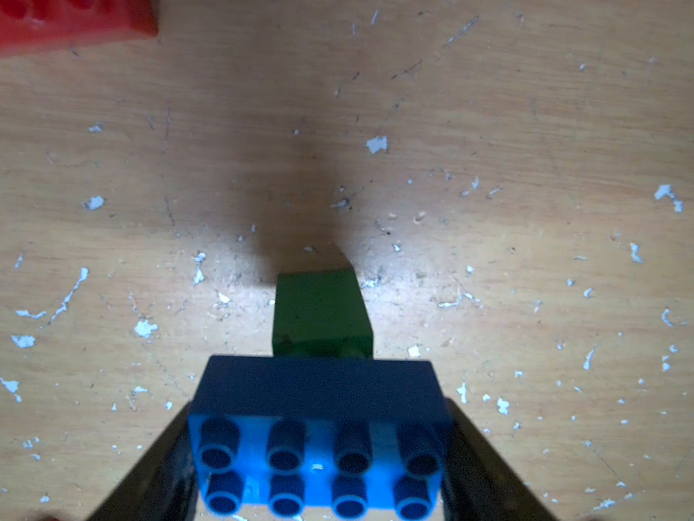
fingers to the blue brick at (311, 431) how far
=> 0.015 m
